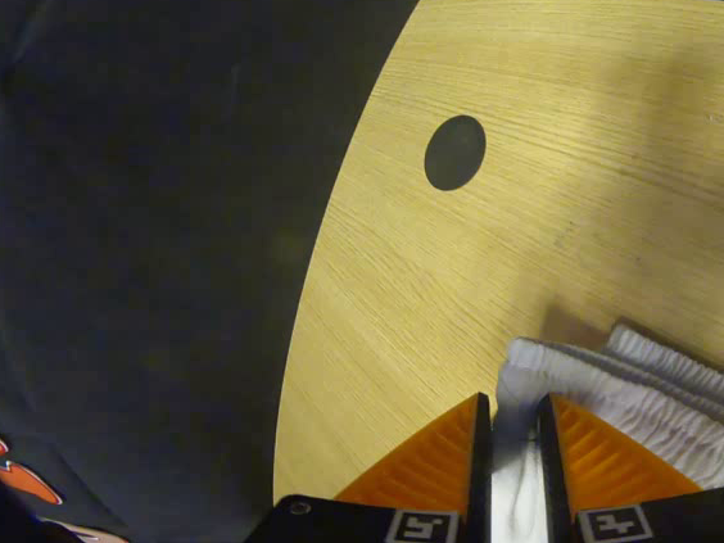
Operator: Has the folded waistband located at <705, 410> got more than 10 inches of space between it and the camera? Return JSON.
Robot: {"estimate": false}
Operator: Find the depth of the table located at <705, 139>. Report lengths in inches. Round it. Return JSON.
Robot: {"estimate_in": 5}
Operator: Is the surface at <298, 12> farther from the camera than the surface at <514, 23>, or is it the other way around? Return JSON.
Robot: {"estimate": "surface at <298, 12>"}
